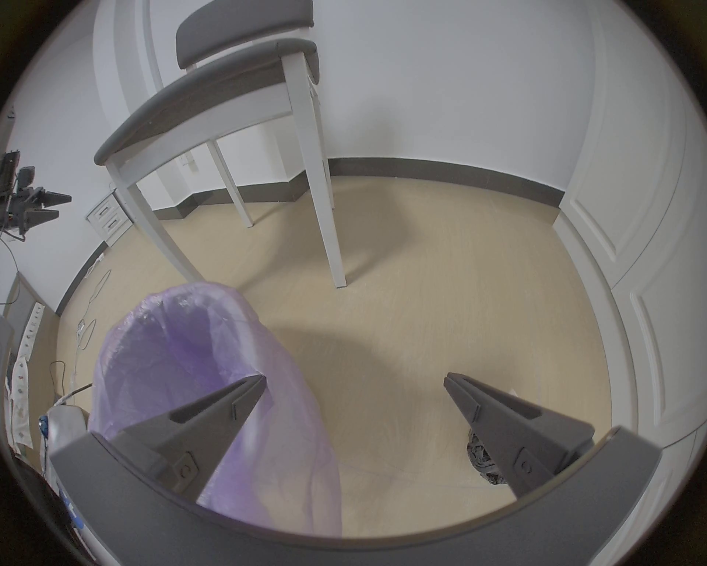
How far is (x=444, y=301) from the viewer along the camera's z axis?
0.387m

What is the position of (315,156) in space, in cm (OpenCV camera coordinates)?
(-5.0, -16.9, 22.3)

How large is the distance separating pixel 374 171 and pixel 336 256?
0.678 metres

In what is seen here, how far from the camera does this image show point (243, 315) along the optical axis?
4.76 inches

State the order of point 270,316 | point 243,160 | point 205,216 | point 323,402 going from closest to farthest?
point 323,402 < point 270,316 < point 243,160 < point 205,216

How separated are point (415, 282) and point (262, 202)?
2.554 feet

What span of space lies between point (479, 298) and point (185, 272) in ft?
2.148

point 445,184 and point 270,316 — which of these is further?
point 445,184

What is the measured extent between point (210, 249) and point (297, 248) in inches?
15.21

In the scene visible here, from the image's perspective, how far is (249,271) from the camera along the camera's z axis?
1.682ft

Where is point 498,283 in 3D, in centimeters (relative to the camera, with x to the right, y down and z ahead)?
(35.7, 0.1, 39.7)

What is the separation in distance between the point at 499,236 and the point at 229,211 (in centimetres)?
113.9

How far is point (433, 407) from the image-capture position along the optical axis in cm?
26.4

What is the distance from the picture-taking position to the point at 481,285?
40.1 centimetres

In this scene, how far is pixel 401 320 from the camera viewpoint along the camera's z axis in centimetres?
37.2

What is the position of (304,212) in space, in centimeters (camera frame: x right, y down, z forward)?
(-18.4, -26.7, 68.6)

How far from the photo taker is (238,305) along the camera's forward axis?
0.127 meters

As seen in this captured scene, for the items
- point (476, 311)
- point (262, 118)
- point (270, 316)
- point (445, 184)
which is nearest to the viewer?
point (262, 118)

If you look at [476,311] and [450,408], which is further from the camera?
[476,311]

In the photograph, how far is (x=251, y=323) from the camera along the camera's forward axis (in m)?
0.119

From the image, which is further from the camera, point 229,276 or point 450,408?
point 229,276

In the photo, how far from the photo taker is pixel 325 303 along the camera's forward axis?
417 millimetres

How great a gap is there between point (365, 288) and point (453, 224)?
379mm
